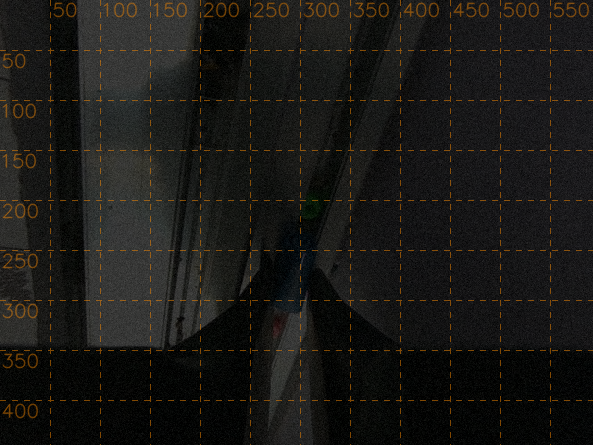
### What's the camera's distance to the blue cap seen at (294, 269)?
135 millimeters

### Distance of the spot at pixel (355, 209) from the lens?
143 millimeters

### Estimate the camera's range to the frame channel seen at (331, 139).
131 millimeters

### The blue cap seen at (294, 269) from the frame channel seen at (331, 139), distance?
44 millimeters

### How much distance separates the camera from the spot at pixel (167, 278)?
109 millimeters

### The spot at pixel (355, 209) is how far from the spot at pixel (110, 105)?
88 millimeters

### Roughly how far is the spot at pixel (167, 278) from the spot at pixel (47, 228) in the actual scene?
35 millimeters

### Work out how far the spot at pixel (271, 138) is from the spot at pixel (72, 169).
43 millimeters

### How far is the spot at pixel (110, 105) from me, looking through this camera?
79 millimeters

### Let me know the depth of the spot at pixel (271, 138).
89 millimeters

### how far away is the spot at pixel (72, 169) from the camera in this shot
85 millimeters

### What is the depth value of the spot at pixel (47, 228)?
81 millimeters

